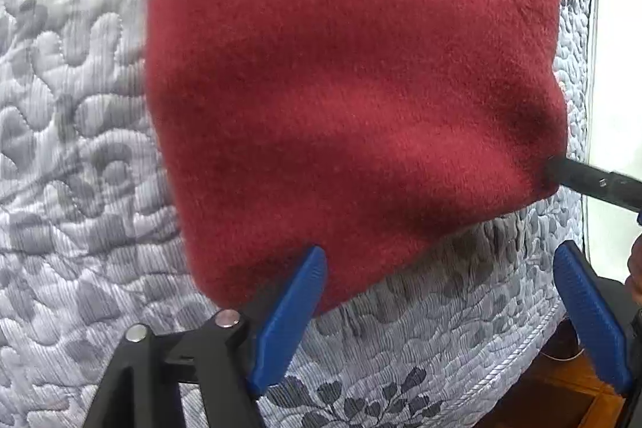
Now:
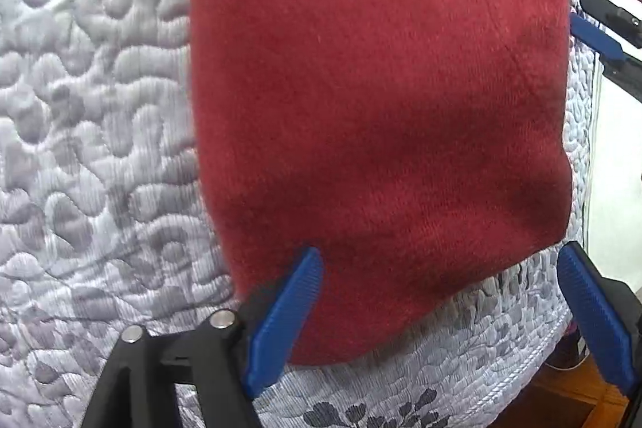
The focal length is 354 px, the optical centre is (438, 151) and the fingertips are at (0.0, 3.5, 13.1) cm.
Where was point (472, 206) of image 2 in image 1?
[458, 128]
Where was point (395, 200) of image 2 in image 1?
[368, 102]
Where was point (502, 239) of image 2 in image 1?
[495, 174]
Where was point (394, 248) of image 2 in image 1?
[367, 158]
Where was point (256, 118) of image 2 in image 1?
out of view
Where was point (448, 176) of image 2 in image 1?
[429, 87]
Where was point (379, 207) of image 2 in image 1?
[349, 106]
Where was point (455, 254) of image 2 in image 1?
[442, 181]
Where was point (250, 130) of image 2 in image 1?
[208, 9]
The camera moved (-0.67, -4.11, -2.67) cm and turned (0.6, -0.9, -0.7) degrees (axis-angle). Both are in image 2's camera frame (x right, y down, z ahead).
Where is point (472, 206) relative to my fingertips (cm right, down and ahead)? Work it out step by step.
Same point in image 1: (458, 128)
Lens distortion: small
Corrected for the turn = (458, 128) rotated by (-0.6, 0.9, 0.7) degrees = (464, 132)
Shift in y = 132 - 206 = -74 px
Pixels from centre = 132 - 151 = -19 px
Depth = (focal length * move down - pixels from centre * move ahead) / shift = (354 * (-4.11) - (-19) * (-2.67)) / (-74) = (-1454.94 - 50.73) / (-74) = -1505.67 / (-74) = 20.3 cm
Right of the camera = (x - centre x) * depth / focal length = (472 - 438) * 20.3 / 354 = 1.9 cm
Down from the camera = (y - centre y) * depth / focal length = (206 - 151) * 20.3 / 354 = 3.2 cm
Offset = (right, down, depth) - fingertips = (1.9, 3.2, 20.3) - (0.0, 3.5, 13.1) = (1.9, -0.3, 7.2) cm
If I closed now, would that point be between the fingertips? no
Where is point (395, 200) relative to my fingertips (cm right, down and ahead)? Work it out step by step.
Same point in image 1: (368, 102)
Lens distortion: small
Corrected for the turn = (368, 102) rotated by (-0.6, 0.9, 0.7) degrees = (374, 105)
Shift in y = 105 - 200 = -95 px
Pixels from centre = 105 - 151 = -46 px
Depth = (focal length * move down - pixels from centre * move ahead) / shift = (354 * (-4.11) - (-46) * (-2.67)) / (-95) = (-1454.94 - 122.82) / (-95) = -1577.76 / (-95) = 16.6 cm
Right of the camera = (x - centre x) * depth / focal length = (395 - 438) * 16.6 / 354 = -2.0 cm
Down from the camera = (y - centre y) * depth / focal length = (200 - 151) * 16.6 / 354 = 2.3 cm
Offset = (right, down, depth) - fingertips = (-2.0, 2.3, 16.6) - (0.0, 3.5, 13.1) = (-2.0, -1.2, 3.5) cm
If I closed now, would that point be between the fingertips? no
